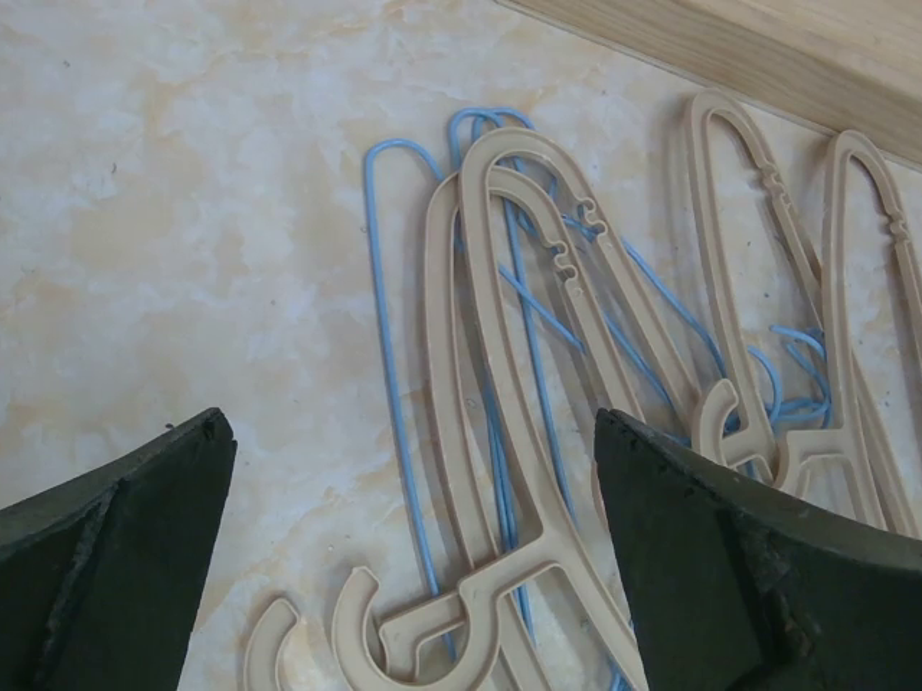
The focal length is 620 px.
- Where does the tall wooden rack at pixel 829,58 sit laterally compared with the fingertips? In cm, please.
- Approximately 25.7 cm right.
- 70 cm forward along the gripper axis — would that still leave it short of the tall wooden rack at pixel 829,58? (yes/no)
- no
